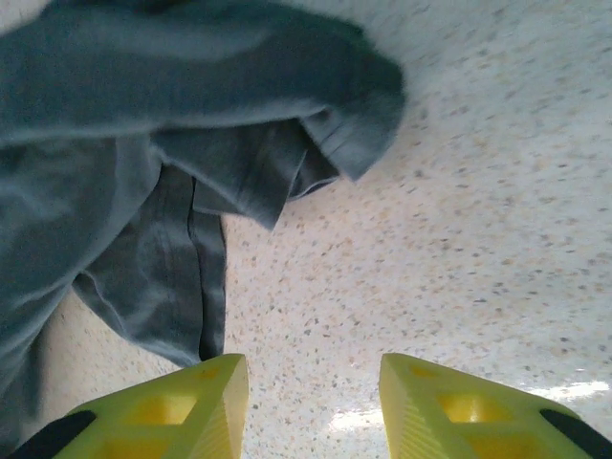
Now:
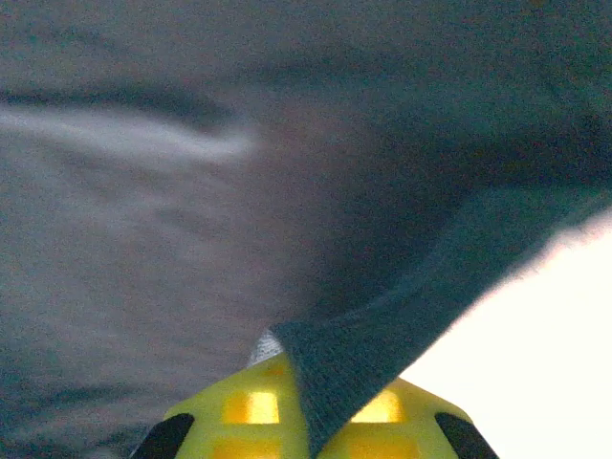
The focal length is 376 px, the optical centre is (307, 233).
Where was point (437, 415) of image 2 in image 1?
on the gripper
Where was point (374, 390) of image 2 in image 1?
on the gripper
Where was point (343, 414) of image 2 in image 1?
on the gripper
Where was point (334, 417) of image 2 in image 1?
on the gripper
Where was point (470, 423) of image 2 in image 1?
on the gripper
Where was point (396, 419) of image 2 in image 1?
on the gripper
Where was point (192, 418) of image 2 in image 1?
on the gripper
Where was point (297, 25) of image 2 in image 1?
out of view
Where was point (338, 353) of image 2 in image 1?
on the gripper
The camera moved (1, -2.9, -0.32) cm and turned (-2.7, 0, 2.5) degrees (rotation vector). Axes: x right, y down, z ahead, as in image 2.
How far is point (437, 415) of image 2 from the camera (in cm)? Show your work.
Match in image 1: it moves with the camera, so can't triangulate
Depth ≈ 6.1 cm
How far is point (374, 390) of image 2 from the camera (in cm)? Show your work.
Match in image 1: it moves with the camera, so can't triangulate
Depth ≈ 7.0 cm
